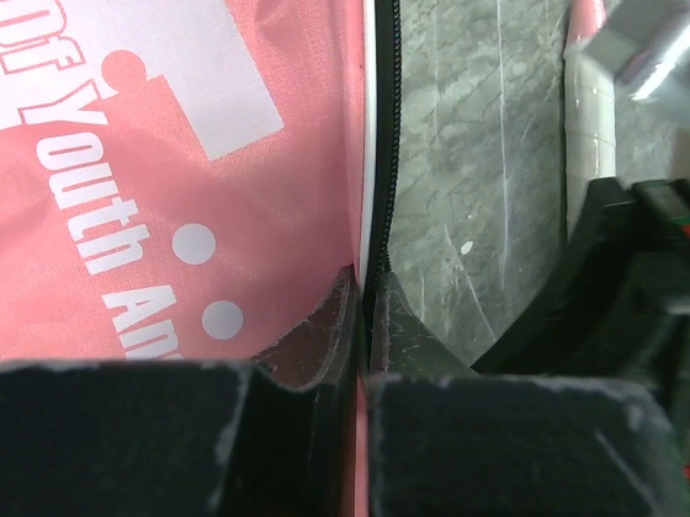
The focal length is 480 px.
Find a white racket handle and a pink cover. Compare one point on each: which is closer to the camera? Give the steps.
White racket handle: at (589, 122), depth ≈ 25.0 cm
Pink cover: at (181, 62), depth ≈ 16.5 cm
Depths: 16.5 < 25.0
Closer to the camera: pink cover
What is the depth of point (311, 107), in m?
0.177
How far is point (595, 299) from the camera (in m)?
0.170
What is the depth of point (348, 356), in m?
0.084
